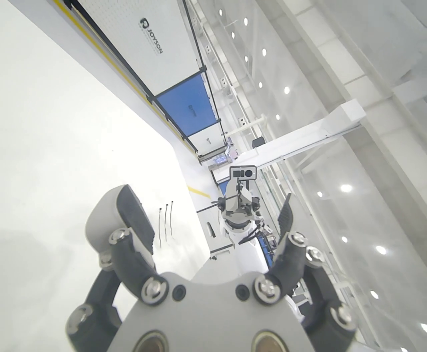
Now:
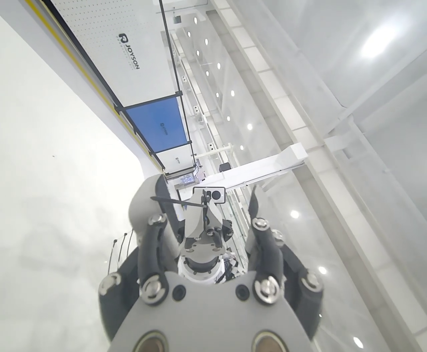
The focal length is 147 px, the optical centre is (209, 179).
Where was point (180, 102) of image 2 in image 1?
[205, 78]
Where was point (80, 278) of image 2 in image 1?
hidden
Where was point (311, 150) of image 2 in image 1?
[371, 107]
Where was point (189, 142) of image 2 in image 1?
[218, 120]
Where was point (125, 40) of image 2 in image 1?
[146, 25]
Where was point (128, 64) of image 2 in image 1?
[152, 50]
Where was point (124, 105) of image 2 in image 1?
[154, 94]
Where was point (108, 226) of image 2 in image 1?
[154, 199]
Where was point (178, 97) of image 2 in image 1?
[202, 73]
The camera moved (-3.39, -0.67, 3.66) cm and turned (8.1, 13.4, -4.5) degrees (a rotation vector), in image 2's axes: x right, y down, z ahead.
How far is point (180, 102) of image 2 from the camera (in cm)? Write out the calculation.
Match in image 1: (205, 78)
Lens distortion: small
Corrected for the turn = (205, 78) rotated by (-8.1, -13.4, 4.5) degrees = (178, 103)
Parallax in x = 178 - 180 = -2 px, too small to triangulate
Depth by eye ~ 191.6 cm
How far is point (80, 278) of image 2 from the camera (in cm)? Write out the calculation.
Match in image 1: hidden, so can't triangulate
Depth by eye ~ 22.2 cm
